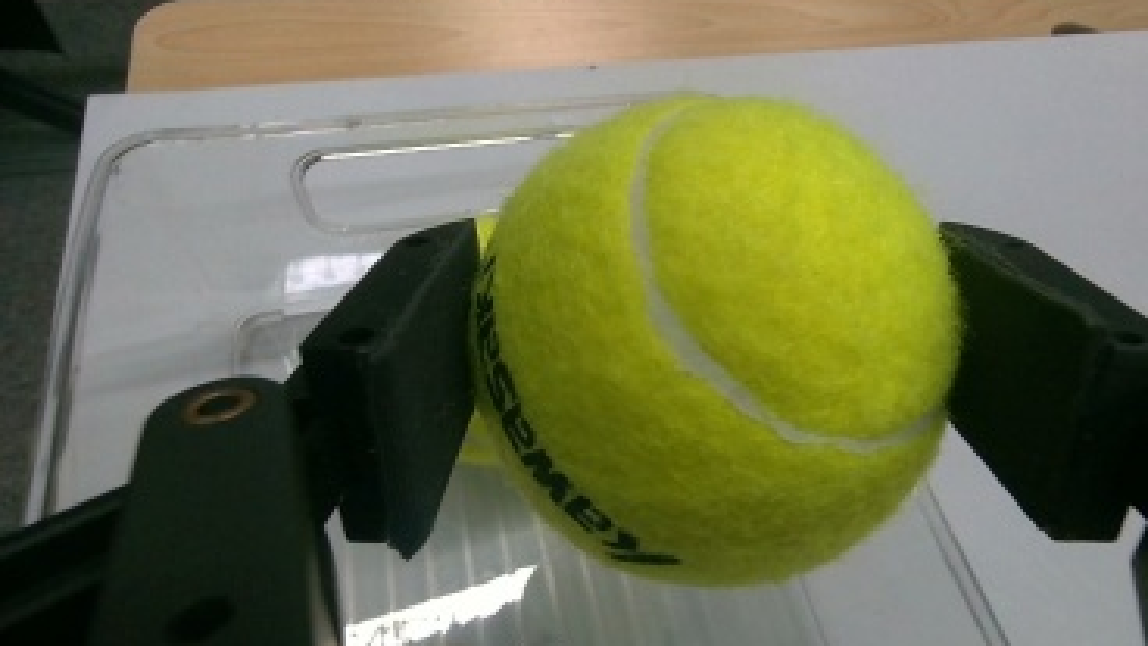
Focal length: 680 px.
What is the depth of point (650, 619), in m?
0.19
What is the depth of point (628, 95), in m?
0.32
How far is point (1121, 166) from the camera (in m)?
0.34
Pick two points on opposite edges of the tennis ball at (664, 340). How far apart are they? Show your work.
Real size ~ 6.6 cm
Opposite edges: (472, 340), (956, 340)
Size in pixels = 956 - 472 = 484 px
